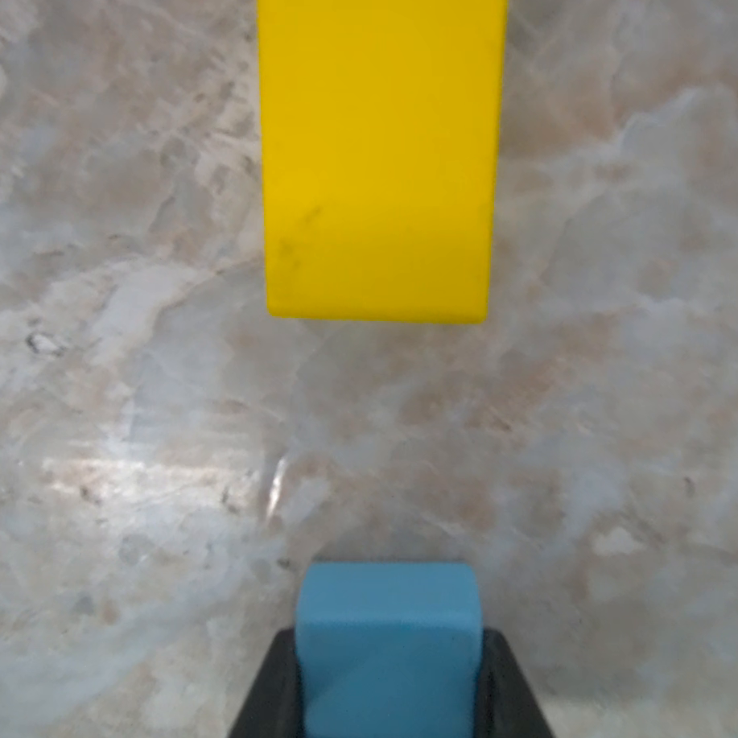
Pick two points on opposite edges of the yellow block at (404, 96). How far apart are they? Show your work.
True span: about 2.9 cm
Edges: (261, 96), (499, 96)
Span in the image = 499 - 261 = 238 px
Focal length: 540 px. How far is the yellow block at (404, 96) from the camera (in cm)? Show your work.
Depth = focal length * true span / span in the image = 540 * 2.9 / 238 = 6.6 cm
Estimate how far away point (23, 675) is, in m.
0.10
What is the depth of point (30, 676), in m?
0.10
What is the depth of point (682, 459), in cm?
9.2
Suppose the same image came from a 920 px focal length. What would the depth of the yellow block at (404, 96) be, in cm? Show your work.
Depth = focal length * true span / span in the image = 920 * 2.9 / 238 = 11.2 cm
